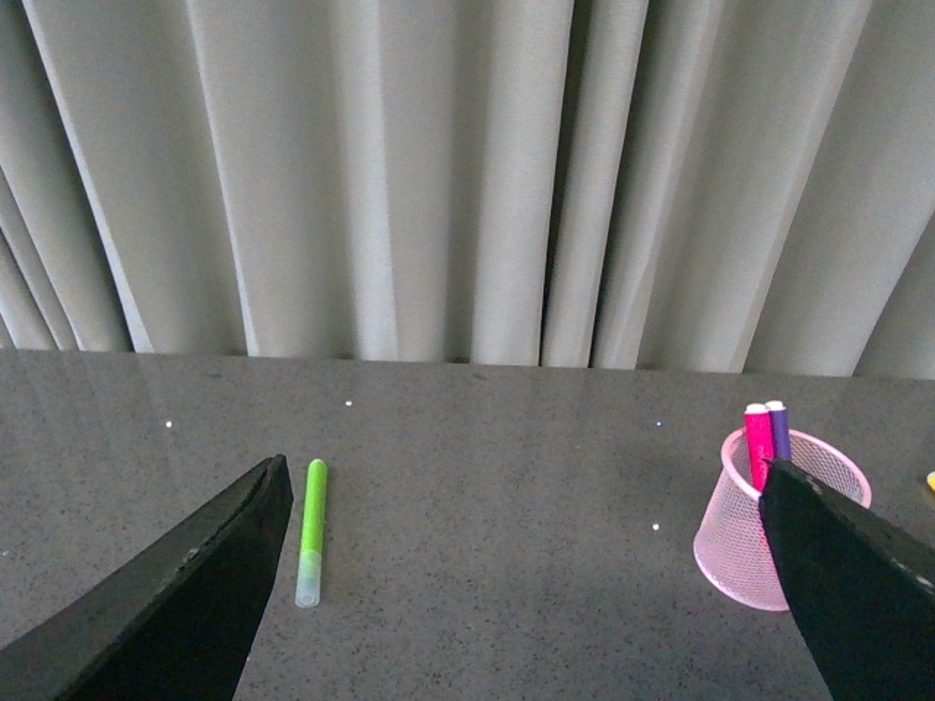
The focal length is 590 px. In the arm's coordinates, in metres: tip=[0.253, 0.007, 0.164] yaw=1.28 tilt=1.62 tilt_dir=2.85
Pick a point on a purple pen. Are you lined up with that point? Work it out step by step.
Purple pen: pixel (777, 409)
Going straight down, the gripper lands: below the image
Offset right in the image ≈ 0.193 m
Offset up in the image ≈ 0.231 m
Image right, in the arm's axes = (cos(yaw), sin(yaw)) = (cos(1.28), sin(1.28)) = (0.287, 0.958)
Image up, in the arm's axes = (-sin(yaw), cos(yaw)) = (-0.958, 0.287)
Move = offset right * image right + offset up * image up = 0.193 * (0.287, 0.958) + 0.231 * (-0.958, 0.287) = (-0.166, 0.251) m
Goal = tip + move = (0.253, 0.007) + (-0.166, 0.251) = (0.087, 0.258) m
Length of the move = sqrt((-0.166)^2 + 0.251^2) = 0.301 m
Lined up (within 0.02 m)? 0.301 >= 0.02, so no
